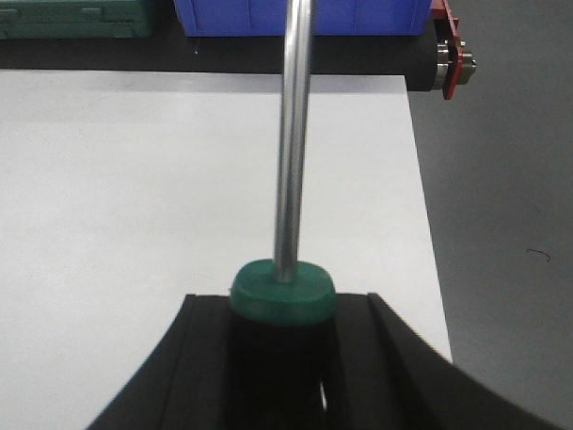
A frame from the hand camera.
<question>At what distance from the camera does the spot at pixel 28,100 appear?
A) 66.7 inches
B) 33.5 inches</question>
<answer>B</answer>
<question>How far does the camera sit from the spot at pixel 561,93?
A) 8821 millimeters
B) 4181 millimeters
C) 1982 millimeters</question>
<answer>C</answer>
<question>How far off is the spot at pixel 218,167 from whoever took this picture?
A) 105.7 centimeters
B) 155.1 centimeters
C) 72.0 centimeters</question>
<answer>C</answer>
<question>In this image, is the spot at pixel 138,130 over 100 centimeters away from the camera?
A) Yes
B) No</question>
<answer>B</answer>
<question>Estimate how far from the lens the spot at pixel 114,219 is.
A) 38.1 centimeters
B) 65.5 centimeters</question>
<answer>B</answer>
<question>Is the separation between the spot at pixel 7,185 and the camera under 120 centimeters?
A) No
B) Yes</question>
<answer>B</answer>
